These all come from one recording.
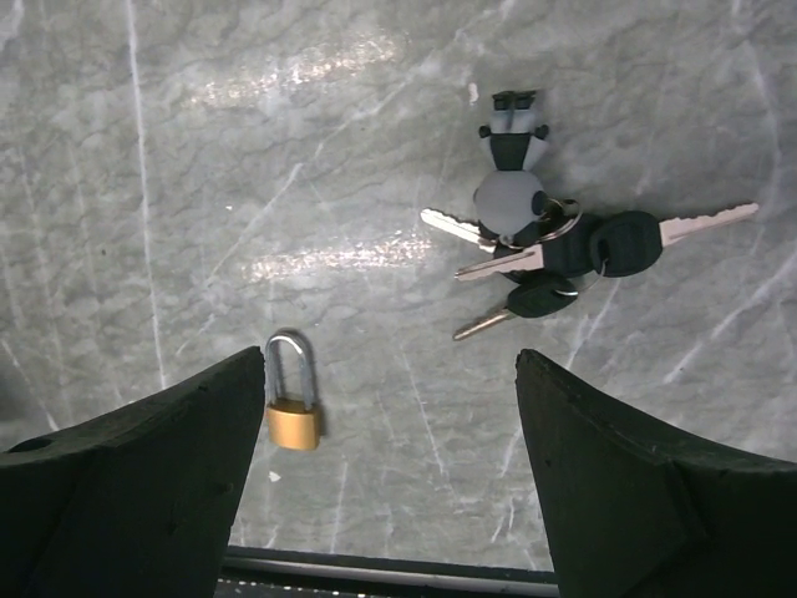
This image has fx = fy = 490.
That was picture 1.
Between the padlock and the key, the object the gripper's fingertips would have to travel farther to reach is the padlock.
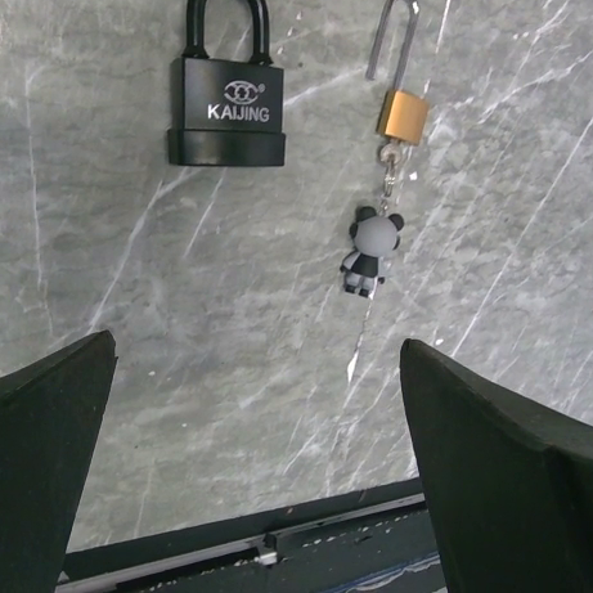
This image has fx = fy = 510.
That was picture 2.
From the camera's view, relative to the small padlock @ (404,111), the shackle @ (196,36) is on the left.
